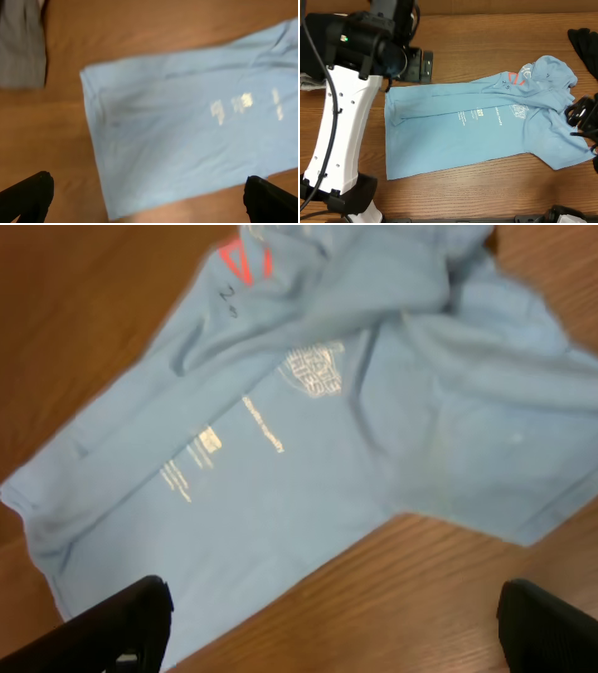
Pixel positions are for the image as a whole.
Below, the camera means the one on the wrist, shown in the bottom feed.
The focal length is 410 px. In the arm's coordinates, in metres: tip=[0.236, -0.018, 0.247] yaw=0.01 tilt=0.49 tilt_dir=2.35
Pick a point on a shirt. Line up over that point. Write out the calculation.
Shirt: at (350, 439)
Going straight down, the gripper lands at: (443, 468)
Gap right in the picture ≈ -0.079 m
Gap up in the picture ≈ 0.021 m
Picture right, in the arm's axes = (cos(yaw), sin(yaw)) = (cos(0.01), sin(0.01)) = (1.000, 0.010)
Picture up, in the arm's axes = (-sin(yaw), cos(yaw)) = (-0.010, 1.000)
Move = gap right · picture right + gap up · picture up = -0.079 · (1.000, 0.010) + 0.021 · (-0.010, 1.000) = (-0.079, 0.020) m
Goal = tip + move = (0.236, -0.018) + (-0.079, 0.020) = (0.157, 0.002) m
Length of the move = √((-0.079)² + 0.020²) = 0.081 m
Lined up before moving (within 0.02 m)? 0.081 ≥ 0.02, so no
